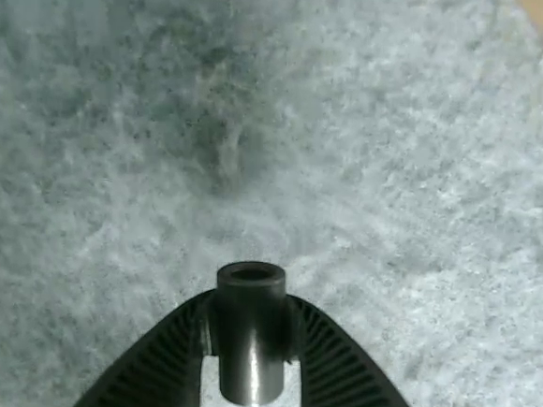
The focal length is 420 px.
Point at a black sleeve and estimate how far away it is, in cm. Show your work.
Position in the image: (251, 351)
Edges: (250, 262), (250, 406)
Size in pixels = 406 - 262 = 144 px
True size ≈ 4.0 cm
Distance from the camera = focal length * true size / size in pixels = 420 * 4.0 / 144 = 11.7 cm
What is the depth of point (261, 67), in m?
0.170
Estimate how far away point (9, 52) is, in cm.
16.3
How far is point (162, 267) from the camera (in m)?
0.177
